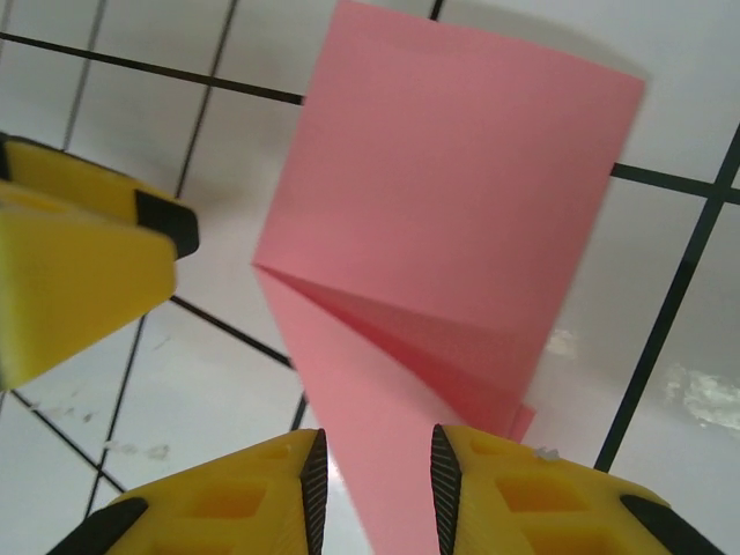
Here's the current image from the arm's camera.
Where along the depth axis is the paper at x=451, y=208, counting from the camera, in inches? About 6 in.
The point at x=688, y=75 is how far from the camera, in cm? About 13 cm.
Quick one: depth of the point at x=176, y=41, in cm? About 22 cm.
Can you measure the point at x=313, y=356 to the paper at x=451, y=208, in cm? About 7 cm.
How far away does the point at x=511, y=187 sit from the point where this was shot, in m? About 0.15 m.
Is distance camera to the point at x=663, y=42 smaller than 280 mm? Yes.
